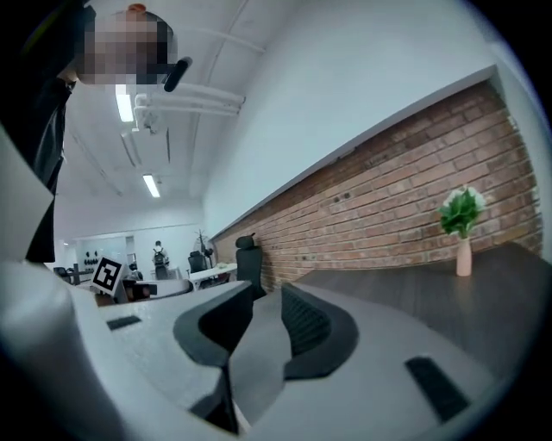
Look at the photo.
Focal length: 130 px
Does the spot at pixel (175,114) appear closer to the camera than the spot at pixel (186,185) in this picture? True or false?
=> True
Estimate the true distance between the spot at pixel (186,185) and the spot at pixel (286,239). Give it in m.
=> 3.88 m
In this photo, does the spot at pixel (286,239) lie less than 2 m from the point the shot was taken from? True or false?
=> True
